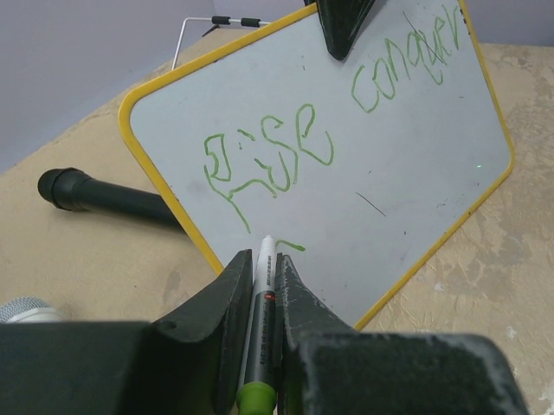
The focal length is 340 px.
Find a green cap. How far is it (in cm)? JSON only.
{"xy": [256, 397], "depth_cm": 8.0}
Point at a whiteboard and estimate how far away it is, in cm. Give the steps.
Location: (357, 160)
Opposite edges: (271, 24), (398, 288)
Span in pixels = √((398 − 271)² + (288 − 24)²) = 293 px
True span ≈ 20.4 cm
Distance from the camera = focal length × true span / span in pixels = 340 × 20.4 / 293 = 23.7 cm
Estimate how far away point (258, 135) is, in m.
0.194
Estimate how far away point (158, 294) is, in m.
0.298
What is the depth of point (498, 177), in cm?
31.7
